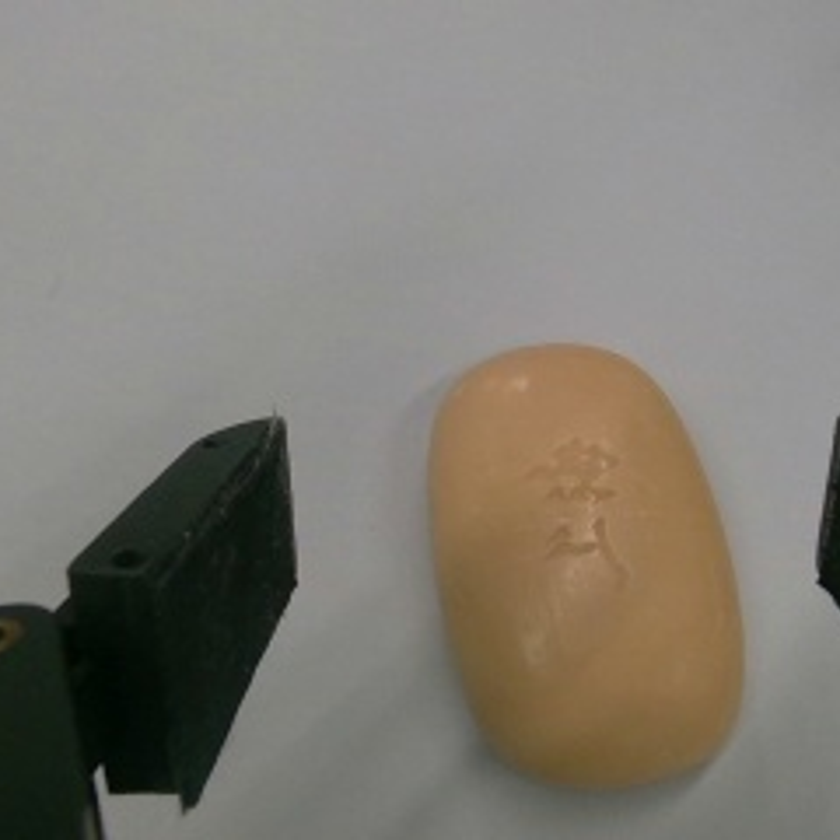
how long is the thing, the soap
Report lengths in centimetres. 8.9cm
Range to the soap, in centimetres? 14.4cm
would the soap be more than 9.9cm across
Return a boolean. false
